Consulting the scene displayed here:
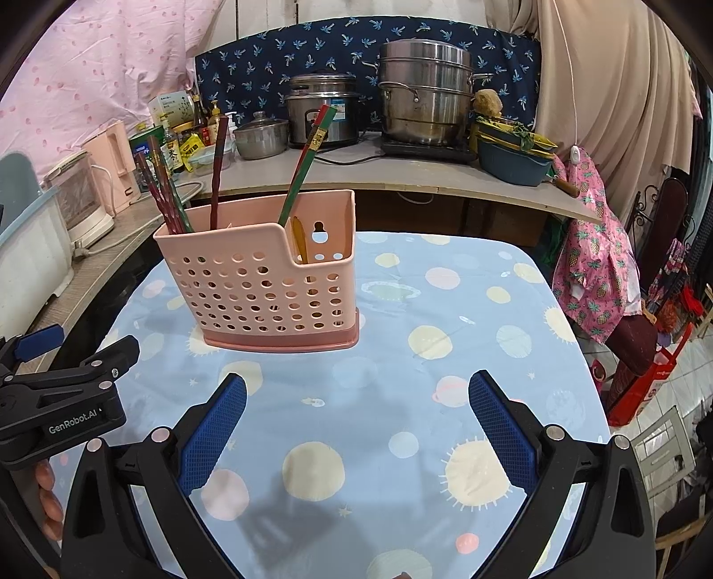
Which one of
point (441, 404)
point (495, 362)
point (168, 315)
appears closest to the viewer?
point (441, 404)

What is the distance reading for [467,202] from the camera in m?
0.687

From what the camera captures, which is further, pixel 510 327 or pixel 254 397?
pixel 510 327

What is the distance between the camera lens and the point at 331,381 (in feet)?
0.846

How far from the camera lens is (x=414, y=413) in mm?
230

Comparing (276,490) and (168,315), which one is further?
(168,315)

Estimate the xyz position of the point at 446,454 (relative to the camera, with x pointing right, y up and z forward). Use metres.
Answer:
(0.074, -0.131, 0.199)

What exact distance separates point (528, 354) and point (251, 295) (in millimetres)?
299

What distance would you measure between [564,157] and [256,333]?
1.209m

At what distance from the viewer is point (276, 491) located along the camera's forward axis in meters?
0.179

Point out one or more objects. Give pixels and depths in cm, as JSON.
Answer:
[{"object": "short yellowish utensil", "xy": [300, 238], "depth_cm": 26.2}]

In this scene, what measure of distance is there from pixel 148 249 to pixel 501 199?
0.863 m

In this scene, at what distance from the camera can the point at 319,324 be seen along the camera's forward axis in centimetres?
26.9

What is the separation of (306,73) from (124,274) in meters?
0.965

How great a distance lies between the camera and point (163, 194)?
0.213 m

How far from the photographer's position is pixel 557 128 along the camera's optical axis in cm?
69.4

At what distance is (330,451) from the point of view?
207 millimetres

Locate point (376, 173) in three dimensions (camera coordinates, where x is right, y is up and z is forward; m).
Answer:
(0.043, 0.299, 0.606)
